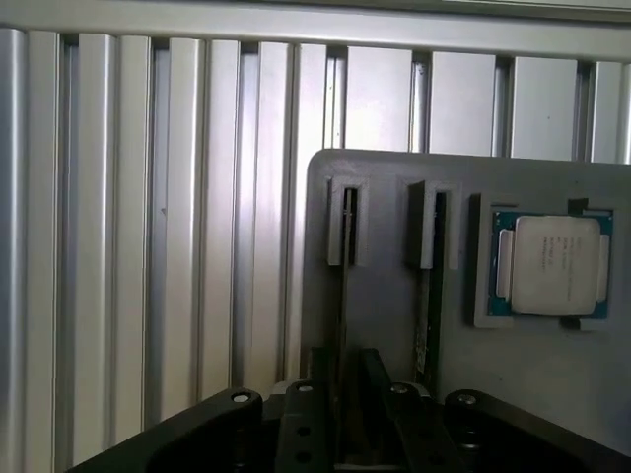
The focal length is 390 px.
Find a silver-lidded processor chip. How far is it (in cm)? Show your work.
Pixel: (555, 248)
Opposite edges: (552, 315), (558, 216)
Size in pixels = sqrt((558 - 552)**2 + (315 - 216)**2) = 99 px
True size ~ 4.2 cm
Depth = focal length * true size / size in pixels = 390 * 4.2 / 99 = 16.5 cm
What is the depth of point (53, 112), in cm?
17.4
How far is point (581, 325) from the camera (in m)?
0.167
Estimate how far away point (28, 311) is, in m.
0.175
